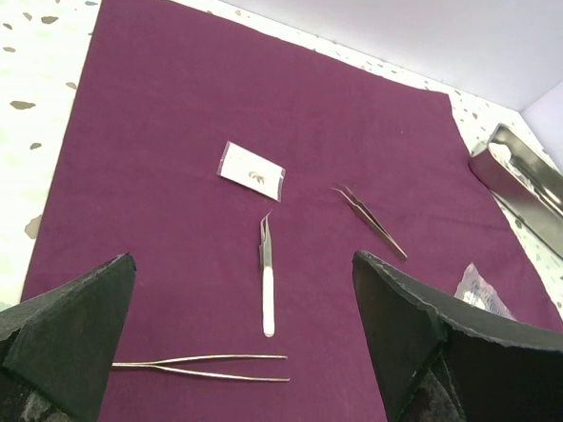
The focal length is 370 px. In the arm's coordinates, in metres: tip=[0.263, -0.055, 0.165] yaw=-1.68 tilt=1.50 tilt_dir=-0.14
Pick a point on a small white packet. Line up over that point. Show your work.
Small white packet: pixel (251, 169)
Going straight down, the gripper lands at: (163, 352)
Error right in the image ≈ 0.062 m
Error up in the image ≈ 0.192 m
Image right, in the arm's axes = (cos(yaw), sin(yaw)) = (cos(-1.68), sin(-1.68)) = (-0.109, -0.994)
Image up, in the arm's axes = (-sin(yaw), cos(yaw)) = (0.994, -0.109)
Move = error right × image right + error up × image up = 0.062 × (-0.109, -0.994) + 0.192 × (0.994, -0.109) = (0.184, -0.083) m
New position = tip + move = (0.263, -0.055) + (0.184, -0.083) = (0.447, -0.138) m
Length of the move = √(0.184² + (-0.083)²) = 0.202 m
Already lined up (within 0.02 m)? 0.202 ≥ 0.02, so no
